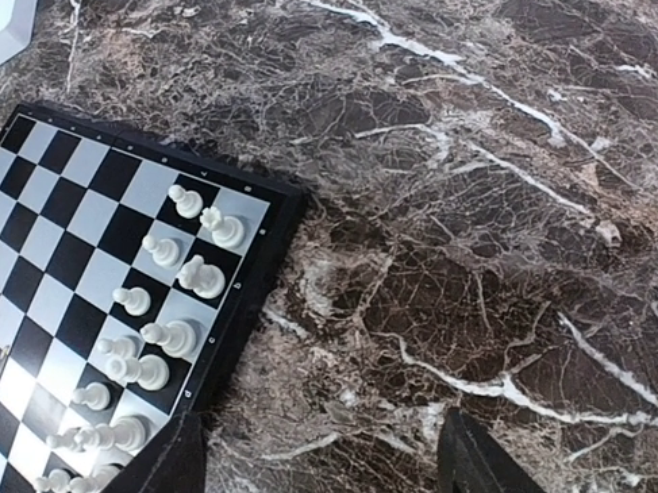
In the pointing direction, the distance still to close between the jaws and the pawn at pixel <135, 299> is 0.127 m.
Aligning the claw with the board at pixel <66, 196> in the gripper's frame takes 0.174 m to the left and 0.030 m down.
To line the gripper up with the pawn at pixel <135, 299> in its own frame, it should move 0.101 m to the left and 0.060 m down.
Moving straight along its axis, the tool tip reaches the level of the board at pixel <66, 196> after 0.197 m.
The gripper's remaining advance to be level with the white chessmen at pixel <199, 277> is 0.120 m.
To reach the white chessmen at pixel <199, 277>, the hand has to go left.
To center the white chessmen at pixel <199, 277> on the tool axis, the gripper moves 0.060 m to the left and 0.039 m down.
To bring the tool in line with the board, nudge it left.
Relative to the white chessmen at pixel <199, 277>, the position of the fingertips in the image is lower.
